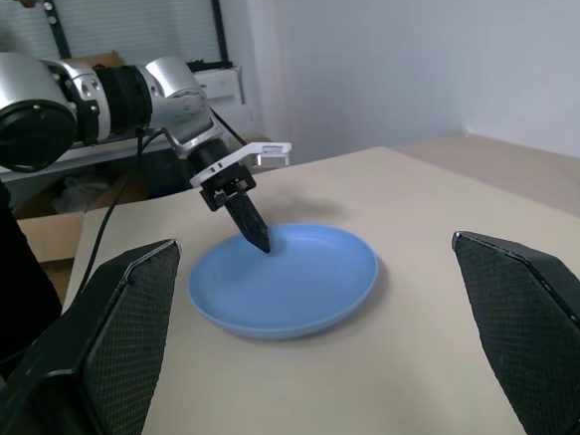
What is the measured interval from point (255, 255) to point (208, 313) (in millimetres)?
120

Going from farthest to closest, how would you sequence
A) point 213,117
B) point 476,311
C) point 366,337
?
point 213,117
point 366,337
point 476,311

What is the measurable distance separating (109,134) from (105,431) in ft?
1.206

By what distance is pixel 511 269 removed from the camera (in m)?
0.077

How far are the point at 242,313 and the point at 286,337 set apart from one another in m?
0.054

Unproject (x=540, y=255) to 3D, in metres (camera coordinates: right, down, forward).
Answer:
(0.048, 0.007, 0.076)

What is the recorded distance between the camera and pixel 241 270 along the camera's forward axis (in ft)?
1.395

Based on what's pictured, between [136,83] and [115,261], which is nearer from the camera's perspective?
[115,261]

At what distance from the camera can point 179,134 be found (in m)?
0.431

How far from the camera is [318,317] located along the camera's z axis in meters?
0.330

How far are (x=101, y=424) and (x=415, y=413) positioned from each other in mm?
237

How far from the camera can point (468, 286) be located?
96 mm

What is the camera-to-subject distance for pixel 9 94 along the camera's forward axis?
0.969 feet

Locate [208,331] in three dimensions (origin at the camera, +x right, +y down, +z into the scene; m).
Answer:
(-0.074, 0.103, 0.348)

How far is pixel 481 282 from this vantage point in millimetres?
89

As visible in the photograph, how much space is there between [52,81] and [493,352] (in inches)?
14.80

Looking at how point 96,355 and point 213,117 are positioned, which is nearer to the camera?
point 96,355

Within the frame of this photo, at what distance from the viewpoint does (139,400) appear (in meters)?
0.070

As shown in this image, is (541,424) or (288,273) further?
(288,273)

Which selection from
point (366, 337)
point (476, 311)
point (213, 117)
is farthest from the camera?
point (213, 117)

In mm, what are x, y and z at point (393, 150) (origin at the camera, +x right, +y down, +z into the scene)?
(214, -138, 821)

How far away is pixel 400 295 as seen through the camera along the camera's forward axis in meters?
0.363

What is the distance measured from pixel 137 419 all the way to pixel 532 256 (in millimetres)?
80
